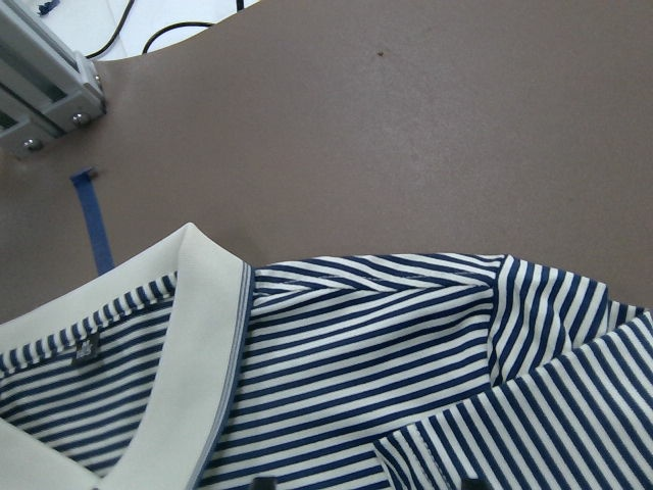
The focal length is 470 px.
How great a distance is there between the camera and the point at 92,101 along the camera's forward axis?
27.3 centimetres

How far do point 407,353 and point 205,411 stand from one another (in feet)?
0.308

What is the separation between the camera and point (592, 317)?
0.638ft

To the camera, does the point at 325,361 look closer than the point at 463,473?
No

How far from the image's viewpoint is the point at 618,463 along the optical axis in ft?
0.575

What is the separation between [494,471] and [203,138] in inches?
8.67

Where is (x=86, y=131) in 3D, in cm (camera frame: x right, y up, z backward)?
(-14.7, 6.9, -28.7)

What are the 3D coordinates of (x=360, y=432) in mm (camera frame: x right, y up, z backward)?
(14, -81, -202)

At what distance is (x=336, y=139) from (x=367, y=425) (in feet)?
0.474

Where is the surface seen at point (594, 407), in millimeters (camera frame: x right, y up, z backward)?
(104, -64, -183)

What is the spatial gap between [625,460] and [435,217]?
124 millimetres

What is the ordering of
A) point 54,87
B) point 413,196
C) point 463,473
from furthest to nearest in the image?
point 54,87 > point 413,196 > point 463,473

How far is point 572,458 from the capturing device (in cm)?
17.9

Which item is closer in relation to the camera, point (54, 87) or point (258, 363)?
point (258, 363)

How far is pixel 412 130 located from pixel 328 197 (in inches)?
2.24

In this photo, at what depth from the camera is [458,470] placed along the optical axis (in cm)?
18.5

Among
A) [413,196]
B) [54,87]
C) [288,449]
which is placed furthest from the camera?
[54,87]

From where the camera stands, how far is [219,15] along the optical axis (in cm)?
43.0

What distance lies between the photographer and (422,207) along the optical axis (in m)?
0.233

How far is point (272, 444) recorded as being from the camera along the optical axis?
20.8cm

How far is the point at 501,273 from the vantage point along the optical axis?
204mm

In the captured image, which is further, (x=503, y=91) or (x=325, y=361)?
(x=503, y=91)

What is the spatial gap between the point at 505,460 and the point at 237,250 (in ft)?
0.508
